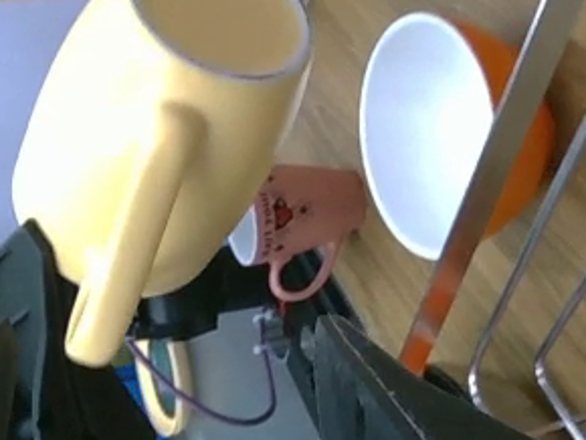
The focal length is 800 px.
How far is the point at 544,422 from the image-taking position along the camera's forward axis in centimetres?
42.2

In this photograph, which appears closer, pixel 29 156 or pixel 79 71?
pixel 79 71

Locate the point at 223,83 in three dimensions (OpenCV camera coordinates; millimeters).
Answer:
(-19, -36, 212)

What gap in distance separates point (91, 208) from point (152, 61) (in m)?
0.053

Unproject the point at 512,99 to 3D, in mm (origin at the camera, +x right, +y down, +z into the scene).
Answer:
(62, -35, 238)

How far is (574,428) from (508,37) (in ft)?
0.624

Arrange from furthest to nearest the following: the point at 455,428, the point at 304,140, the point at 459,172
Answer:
the point at 304,140, the point at 459,172, the point at 455,428

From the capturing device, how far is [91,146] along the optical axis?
8.86 inches

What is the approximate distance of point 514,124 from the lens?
0.801 feet

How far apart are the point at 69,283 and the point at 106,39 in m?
0.094

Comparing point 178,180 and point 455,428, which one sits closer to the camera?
point 455,428

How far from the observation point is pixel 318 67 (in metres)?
0.620

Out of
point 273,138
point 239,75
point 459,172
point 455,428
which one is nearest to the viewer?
point 455,428

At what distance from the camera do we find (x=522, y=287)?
428mm

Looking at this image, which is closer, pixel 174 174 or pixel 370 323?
pixel 174 174

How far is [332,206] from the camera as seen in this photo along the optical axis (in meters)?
0.566

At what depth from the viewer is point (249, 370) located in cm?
88.3

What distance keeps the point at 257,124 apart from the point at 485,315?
0.275 meters

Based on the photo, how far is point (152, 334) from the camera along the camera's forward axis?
0.666 meters

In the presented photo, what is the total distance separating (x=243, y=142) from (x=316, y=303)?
1.497 feet

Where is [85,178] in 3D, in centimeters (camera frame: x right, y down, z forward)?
(-6.2, -1.2, 23.1)

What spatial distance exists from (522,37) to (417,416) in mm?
340

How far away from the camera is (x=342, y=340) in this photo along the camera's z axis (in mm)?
126
